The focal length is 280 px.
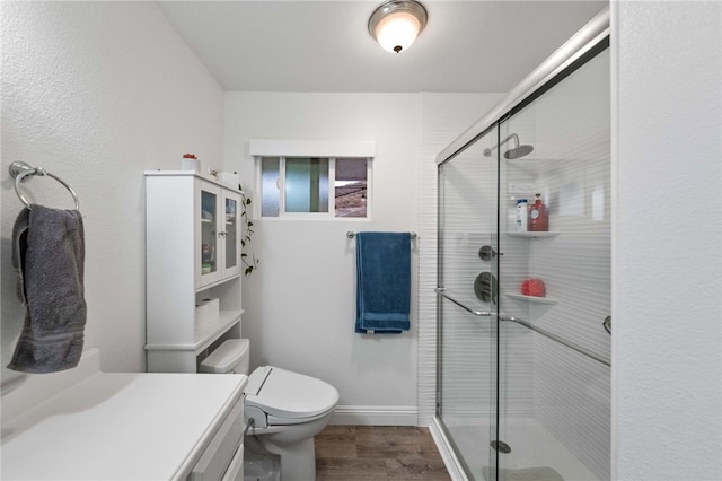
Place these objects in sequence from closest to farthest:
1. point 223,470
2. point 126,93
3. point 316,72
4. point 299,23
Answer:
point 223,470
point 126,93
point 299,23
point 316,72

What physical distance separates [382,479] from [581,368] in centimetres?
115

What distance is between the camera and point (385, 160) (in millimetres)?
1943

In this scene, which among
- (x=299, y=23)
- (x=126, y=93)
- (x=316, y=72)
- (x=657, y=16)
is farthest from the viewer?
(x=316, y=72)

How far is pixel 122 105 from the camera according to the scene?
3.45 ft

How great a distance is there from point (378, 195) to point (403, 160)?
0.30 metres

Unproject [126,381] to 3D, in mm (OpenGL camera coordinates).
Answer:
(-726, -435, -875)

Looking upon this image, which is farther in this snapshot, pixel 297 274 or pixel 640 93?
pixel 297 274

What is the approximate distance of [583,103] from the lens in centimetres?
85

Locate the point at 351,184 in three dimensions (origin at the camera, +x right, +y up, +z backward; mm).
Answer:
(-68, 398, -2012)

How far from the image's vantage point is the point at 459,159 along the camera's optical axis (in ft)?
5.39

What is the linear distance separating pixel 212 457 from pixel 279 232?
138cm

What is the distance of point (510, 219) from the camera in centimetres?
121

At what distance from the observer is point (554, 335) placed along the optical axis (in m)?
1.02

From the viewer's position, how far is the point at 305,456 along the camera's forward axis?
1392 millimetres

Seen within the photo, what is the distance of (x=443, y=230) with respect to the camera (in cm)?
187

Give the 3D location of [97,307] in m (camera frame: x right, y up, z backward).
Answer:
(-0.89, -0.23, -0.95)

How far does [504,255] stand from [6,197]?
162 cm

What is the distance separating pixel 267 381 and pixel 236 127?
1.61m

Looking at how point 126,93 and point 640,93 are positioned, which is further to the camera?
point 126,93

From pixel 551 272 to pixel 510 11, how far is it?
114 cm

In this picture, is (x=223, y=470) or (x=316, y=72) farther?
(x=316, y=72)

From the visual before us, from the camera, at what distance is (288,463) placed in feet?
4.51
